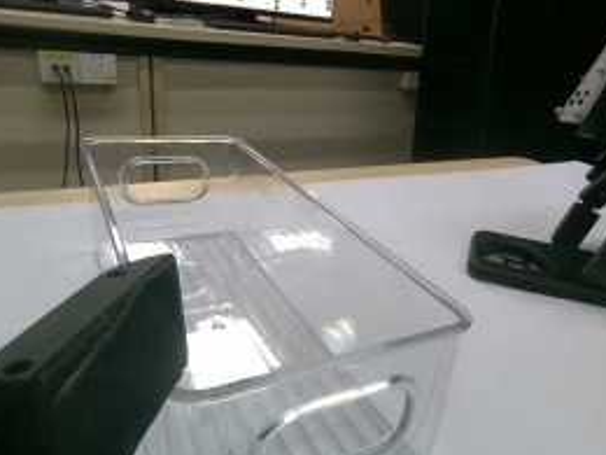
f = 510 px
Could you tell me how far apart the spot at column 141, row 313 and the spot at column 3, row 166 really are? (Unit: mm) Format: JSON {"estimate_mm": 1499}
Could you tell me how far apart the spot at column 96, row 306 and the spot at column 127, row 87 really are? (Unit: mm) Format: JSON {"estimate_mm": 1512}
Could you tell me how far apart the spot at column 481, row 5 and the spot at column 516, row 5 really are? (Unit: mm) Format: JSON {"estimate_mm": 112}
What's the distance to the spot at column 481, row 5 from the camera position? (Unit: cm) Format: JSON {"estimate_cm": 146.6}
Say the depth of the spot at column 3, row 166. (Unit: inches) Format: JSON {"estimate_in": 54.3}
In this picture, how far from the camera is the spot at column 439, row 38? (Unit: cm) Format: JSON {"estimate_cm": 148.4}
